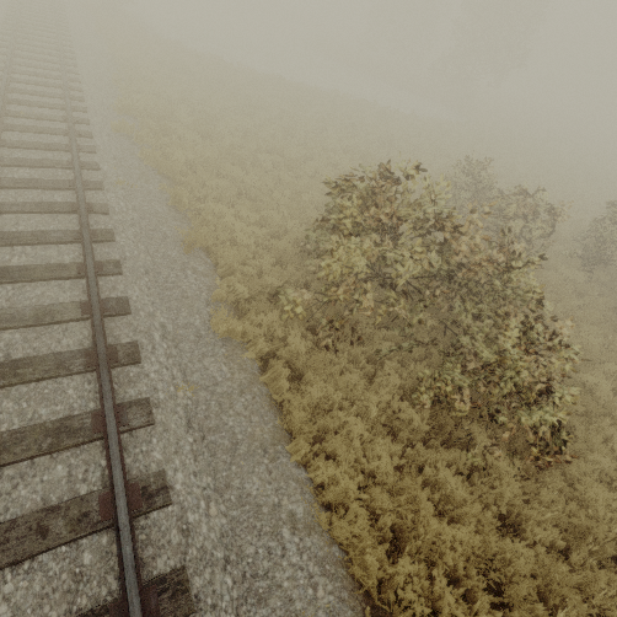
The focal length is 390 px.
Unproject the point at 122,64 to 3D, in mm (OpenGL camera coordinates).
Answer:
(-8628, 11404, -18050)

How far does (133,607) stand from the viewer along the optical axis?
3.74m

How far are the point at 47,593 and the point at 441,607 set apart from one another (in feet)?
13.8

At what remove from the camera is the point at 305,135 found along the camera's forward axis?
17.3 meters

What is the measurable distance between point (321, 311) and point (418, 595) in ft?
15.7

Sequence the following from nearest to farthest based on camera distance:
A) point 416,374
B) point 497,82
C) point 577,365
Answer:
point 416,374 → point 577,365 → point 497,82

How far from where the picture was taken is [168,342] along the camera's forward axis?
6394mm

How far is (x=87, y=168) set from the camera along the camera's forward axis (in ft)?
31.2

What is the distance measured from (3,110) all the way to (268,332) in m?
9.86

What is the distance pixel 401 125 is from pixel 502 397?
22216 mm

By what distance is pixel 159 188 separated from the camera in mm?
9865

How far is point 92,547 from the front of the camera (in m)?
4.20

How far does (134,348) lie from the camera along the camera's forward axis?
19.6ft

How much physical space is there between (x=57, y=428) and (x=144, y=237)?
452cm

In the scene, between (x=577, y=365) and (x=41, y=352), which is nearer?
(x=41, y=352)

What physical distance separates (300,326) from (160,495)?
3.98 meters

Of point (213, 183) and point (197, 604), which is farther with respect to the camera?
point (213, 183)

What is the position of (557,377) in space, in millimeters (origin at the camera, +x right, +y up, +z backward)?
(3718, -1021, -5739)

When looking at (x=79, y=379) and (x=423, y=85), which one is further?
(x=423, y=85)

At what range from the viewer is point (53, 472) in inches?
181

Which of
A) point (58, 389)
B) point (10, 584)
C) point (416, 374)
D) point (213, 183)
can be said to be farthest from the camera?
point (213, 183)
